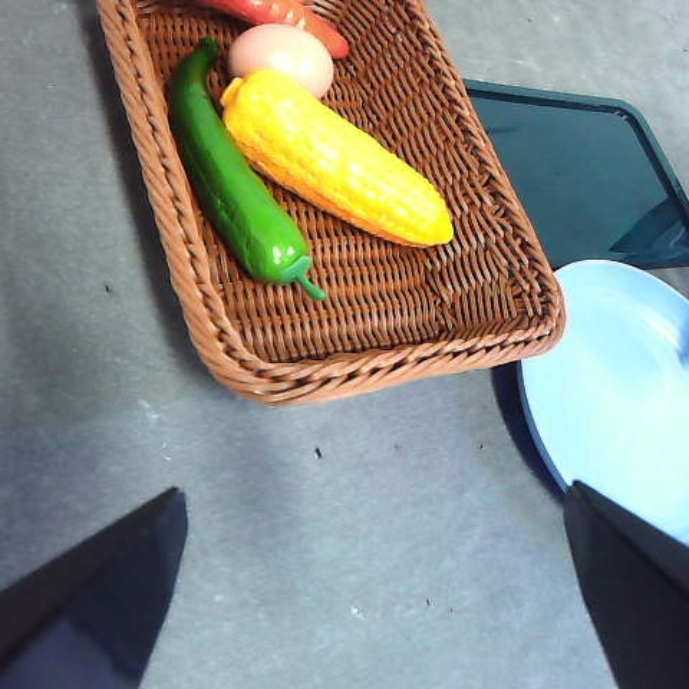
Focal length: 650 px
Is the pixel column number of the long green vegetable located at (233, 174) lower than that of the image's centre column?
Yes.
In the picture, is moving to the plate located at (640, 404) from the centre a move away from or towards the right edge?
Towards.
